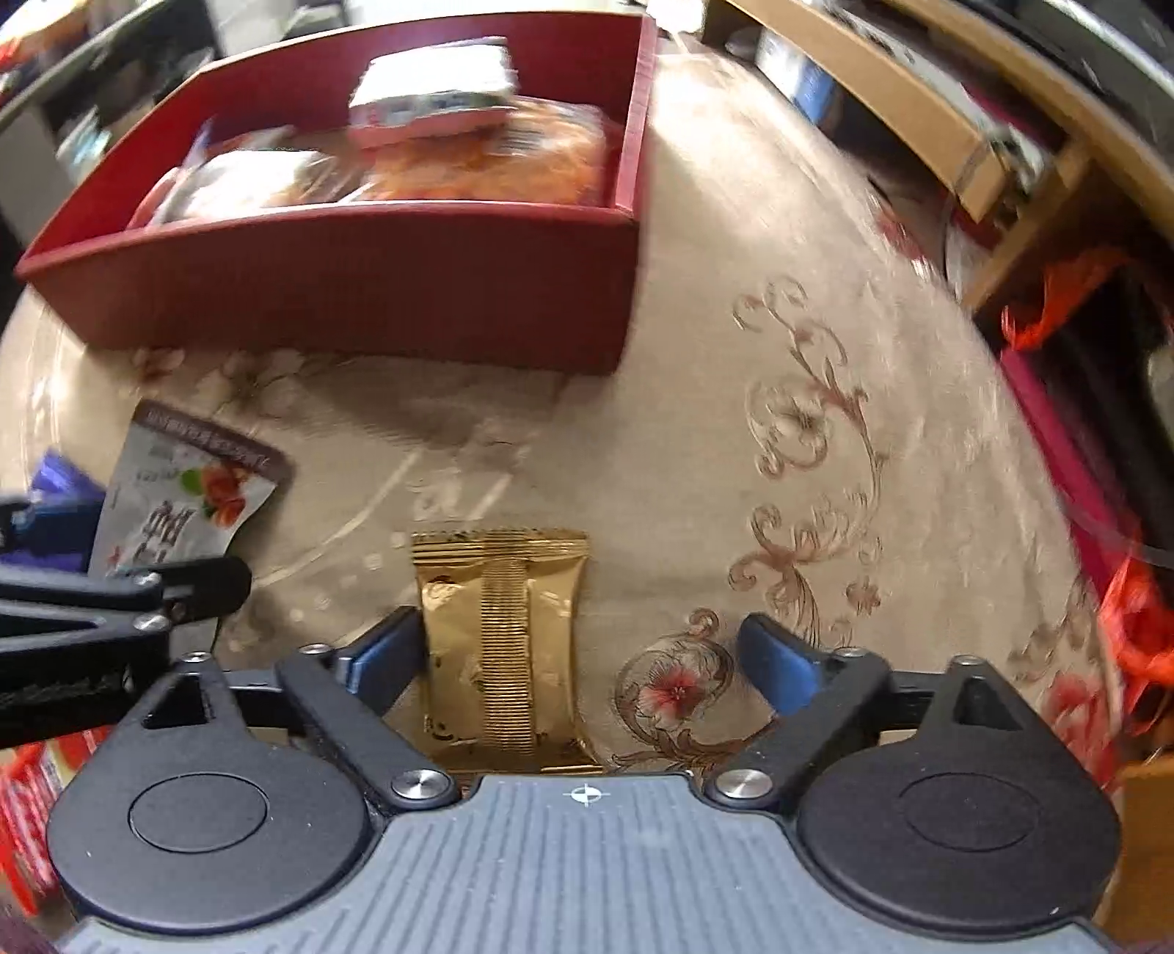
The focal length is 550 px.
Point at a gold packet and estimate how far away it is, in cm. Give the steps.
Position in the image: (499, 594)
Edge pixels: (429, 657), (572, 649)
Span in pixels = √((572 - 429)² + (657 - 649)²) = 143 px
Real span ≈ 3.5 cm
Distance = focal length × real span / span in pixels = 550 × 3.5 / 143 = 13.5 cm
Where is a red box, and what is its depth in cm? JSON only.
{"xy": [499, 282], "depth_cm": 14.4}
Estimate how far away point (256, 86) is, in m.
0.213
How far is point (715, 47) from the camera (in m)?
0.657
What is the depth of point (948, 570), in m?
0.159
